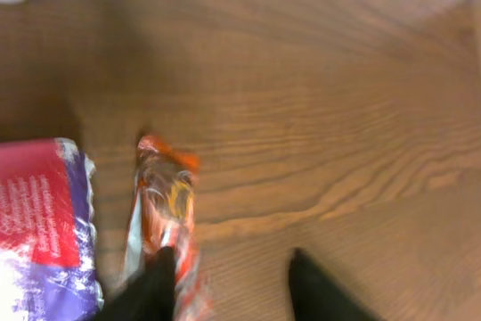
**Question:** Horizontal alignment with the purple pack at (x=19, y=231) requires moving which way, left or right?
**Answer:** Left.

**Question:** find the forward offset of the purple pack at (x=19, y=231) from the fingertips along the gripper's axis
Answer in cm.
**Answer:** About 2.8cm.

